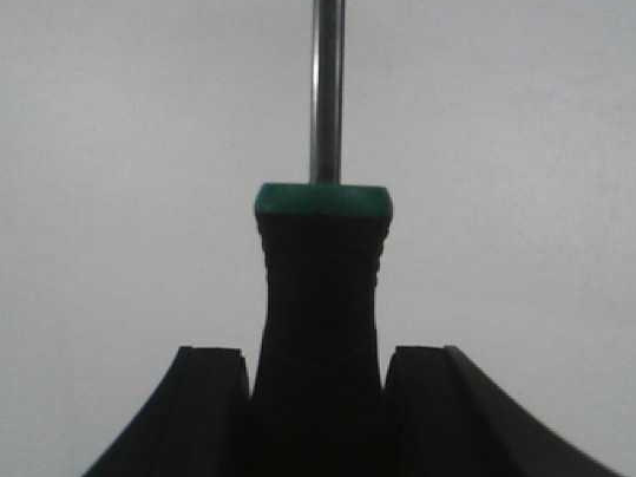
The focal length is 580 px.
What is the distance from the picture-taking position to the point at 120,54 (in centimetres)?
41.9

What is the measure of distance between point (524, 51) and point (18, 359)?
0.392 metres

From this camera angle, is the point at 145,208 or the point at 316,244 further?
the point at 145,208

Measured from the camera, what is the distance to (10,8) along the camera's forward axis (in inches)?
16.99

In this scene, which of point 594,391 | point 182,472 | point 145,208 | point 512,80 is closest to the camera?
point 182,472

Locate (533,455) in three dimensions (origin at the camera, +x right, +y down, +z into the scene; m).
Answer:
(0.028, 0.028, 0.075)

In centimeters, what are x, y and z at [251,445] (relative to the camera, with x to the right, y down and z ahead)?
(-1.1, 3.5, 9.9)

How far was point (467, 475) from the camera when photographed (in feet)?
0.263

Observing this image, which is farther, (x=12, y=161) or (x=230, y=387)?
(x=12, y=161)

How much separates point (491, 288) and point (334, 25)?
10.40 inches

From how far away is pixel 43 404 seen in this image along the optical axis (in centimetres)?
34.4

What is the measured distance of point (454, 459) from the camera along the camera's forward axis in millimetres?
83

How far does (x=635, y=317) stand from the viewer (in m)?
0.358

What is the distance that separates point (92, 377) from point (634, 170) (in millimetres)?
368

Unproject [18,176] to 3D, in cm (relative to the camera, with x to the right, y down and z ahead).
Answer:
(-19.8, -4.1, 38.9)

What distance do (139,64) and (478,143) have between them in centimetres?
24.4

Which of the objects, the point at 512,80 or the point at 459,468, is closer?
the point at 459,468

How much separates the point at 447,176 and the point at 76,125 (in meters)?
0.255

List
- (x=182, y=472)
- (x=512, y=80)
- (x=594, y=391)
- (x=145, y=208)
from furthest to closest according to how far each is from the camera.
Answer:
(x=512, y=80) → (x=145, y=208) → (x=594, y=391) → (x=182, y=472)

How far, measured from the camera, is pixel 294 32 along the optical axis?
1.392 feet

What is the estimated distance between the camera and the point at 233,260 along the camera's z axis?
372 mm

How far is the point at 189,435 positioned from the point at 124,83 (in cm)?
37.5

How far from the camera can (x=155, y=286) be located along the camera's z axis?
36.6cm
